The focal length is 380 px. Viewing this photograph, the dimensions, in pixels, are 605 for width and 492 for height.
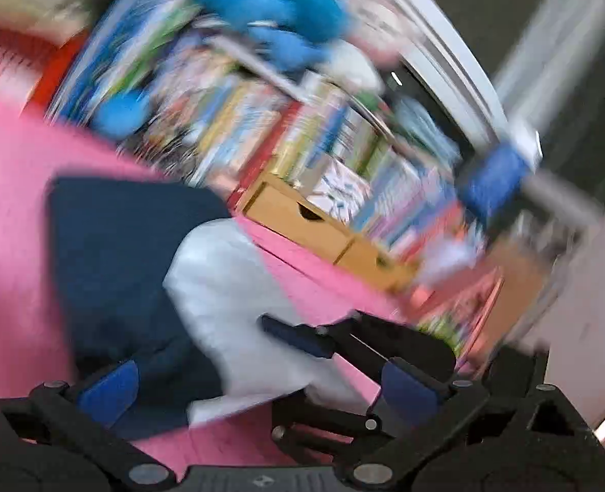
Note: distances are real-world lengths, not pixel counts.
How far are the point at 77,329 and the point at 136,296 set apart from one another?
0.165 ft

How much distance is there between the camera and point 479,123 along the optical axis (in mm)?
958

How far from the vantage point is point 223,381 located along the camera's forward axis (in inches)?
8.29

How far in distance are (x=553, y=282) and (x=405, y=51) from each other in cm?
64.1

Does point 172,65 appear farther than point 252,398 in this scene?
Yes

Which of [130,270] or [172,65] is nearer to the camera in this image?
[130,270]

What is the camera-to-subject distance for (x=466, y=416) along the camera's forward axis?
7.6 cm

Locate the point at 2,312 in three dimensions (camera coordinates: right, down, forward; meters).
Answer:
(-0.177, 0.037, 0.174)

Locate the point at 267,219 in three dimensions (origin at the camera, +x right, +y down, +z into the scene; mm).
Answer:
(-60, -47, 663)

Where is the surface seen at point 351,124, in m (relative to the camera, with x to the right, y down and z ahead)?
(0.098, -0.237, 0.719)

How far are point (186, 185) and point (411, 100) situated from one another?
0.640 metres

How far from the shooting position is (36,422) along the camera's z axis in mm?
68

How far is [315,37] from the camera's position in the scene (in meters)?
0.576

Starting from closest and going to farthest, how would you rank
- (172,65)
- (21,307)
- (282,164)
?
1. (21,307)
2. (172,65)
3. (282,164)

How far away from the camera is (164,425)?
0.533 feet

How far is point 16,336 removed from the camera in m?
0.168

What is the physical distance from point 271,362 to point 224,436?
5.9 cm

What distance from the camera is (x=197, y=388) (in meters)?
0.195

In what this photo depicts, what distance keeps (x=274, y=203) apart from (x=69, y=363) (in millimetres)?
502

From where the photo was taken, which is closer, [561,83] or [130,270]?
[130,270]

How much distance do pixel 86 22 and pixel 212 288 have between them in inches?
15.49

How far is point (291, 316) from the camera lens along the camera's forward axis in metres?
0.341

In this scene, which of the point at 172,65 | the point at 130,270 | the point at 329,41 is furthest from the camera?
the point at 329,41
